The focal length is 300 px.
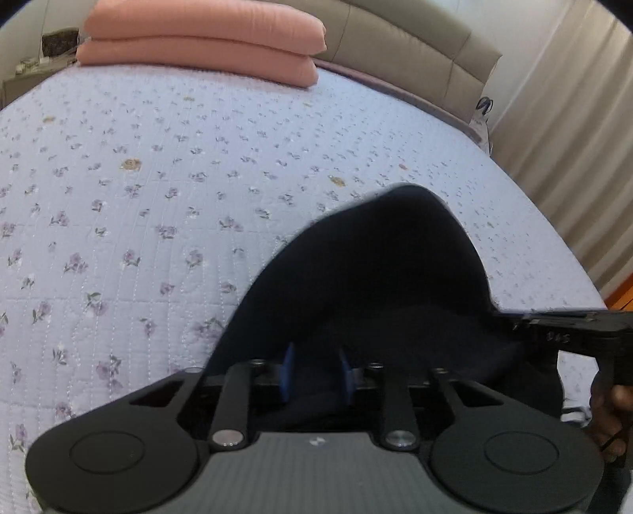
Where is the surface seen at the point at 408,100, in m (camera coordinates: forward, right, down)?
(1.128, 0.413, -0.846)

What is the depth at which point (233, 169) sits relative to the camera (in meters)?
0.274

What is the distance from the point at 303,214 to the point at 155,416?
0.232 metres

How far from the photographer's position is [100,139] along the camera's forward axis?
22.7 centimetres

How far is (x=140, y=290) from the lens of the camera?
6.12 inches

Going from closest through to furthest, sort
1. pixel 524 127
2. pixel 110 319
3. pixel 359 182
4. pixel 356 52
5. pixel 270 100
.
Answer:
pixel 110 319, pixel 359 182, pixel 270 100, pixel 356 52, pixel 524 127

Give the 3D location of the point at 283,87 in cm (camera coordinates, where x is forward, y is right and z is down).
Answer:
(56.9, -8.4, -45.3)

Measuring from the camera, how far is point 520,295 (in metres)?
0.365

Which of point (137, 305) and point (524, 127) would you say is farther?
point (524, 127)

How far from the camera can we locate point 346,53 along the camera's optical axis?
94.8cm

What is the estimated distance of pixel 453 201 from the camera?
1.565ft

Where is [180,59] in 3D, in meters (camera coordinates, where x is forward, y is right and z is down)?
(0.457, -0.309, -0.497)

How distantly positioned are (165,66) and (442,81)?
1319 mm

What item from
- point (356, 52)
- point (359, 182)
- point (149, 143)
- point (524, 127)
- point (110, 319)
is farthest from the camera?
point (524, 127)

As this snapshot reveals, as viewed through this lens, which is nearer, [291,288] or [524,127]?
[291,288]

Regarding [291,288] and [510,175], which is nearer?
[291,288]

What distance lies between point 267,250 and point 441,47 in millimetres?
1568

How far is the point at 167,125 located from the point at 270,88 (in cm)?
33.7

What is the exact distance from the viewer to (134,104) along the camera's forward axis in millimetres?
297

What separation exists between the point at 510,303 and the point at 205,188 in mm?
390

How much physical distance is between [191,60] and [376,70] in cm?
89.8

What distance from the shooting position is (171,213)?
20.4 cm

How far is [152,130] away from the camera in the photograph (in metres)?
0.270
